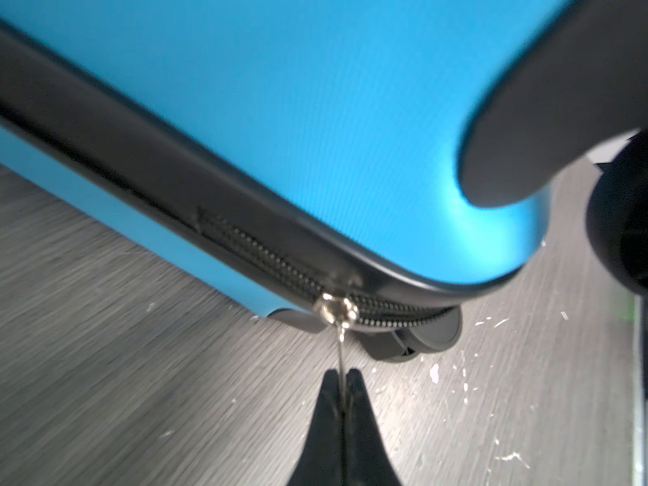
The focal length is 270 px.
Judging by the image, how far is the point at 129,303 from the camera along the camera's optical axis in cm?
14.7

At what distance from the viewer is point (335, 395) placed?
0.08 meters

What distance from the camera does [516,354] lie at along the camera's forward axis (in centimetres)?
23.0

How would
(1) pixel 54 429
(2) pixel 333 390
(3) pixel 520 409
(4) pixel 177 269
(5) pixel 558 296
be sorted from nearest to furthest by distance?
(2) pixel 333 390 < (1) pixel 54 429 < (4) pixel 177 269 < (3) pixel 520 409 < (5) pixel 558 296

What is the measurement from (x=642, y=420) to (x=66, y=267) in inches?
18.95

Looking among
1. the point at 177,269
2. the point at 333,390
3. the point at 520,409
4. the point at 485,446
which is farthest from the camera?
the point at 520,409

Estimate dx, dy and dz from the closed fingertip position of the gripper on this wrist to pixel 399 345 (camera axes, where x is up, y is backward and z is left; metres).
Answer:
(-0.007, -0.062, -0.040)

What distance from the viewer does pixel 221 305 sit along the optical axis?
162 millimetres

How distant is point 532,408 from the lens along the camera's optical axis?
0.21m

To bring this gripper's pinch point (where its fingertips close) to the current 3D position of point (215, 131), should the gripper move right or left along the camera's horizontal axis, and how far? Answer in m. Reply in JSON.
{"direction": "left", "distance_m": 0.027}

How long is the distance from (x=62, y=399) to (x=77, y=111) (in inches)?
4.91

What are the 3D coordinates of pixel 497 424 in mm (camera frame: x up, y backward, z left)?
(-125, -198, -129)

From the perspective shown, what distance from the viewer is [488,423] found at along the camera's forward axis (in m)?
0.20

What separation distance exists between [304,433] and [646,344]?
40.7cm

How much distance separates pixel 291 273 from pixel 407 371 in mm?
150

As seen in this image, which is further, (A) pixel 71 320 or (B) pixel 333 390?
(A) pixel 71 320

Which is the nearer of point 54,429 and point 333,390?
point 333,390

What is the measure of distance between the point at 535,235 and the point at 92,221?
0.656ft

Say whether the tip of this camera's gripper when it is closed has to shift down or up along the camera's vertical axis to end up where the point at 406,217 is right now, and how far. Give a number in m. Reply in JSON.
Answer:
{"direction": "up", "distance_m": 0.053}

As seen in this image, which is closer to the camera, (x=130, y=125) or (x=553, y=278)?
(x=130, y=125)

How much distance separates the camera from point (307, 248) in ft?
0.22

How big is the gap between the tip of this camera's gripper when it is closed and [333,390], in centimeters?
1.6

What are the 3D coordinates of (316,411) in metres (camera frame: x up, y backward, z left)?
(-0.042, -0.075, 0.002)

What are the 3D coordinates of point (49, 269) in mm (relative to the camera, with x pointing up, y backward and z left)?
(-12, -141, 134)

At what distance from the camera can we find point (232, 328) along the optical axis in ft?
0.52

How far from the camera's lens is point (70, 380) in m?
0.13
